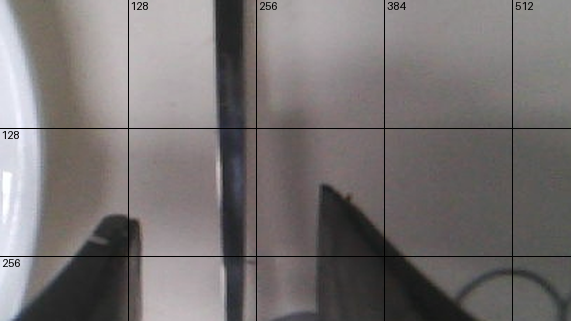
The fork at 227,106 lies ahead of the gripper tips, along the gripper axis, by 4.7 cm.
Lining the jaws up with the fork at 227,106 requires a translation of 0.2 cm to the left and 0.9 cm up.
